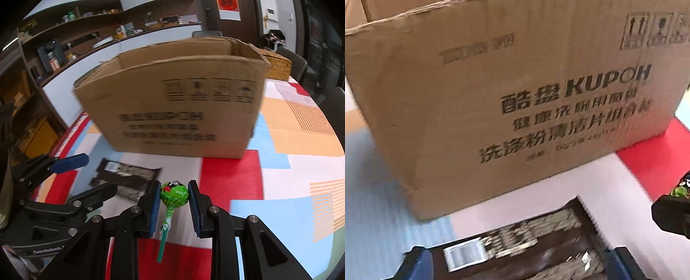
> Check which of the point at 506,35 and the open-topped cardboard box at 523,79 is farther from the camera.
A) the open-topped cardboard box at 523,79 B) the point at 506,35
A
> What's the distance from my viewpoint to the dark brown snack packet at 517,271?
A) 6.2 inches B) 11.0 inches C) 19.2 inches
A
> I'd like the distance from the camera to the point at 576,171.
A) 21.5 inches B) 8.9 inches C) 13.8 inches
B
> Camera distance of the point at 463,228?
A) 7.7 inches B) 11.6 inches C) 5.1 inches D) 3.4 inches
A
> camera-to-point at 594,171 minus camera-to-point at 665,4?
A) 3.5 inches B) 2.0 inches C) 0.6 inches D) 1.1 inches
A
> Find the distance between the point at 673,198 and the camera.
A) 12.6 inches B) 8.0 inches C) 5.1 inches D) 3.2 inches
C
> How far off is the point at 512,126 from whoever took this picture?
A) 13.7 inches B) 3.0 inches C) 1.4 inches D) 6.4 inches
D
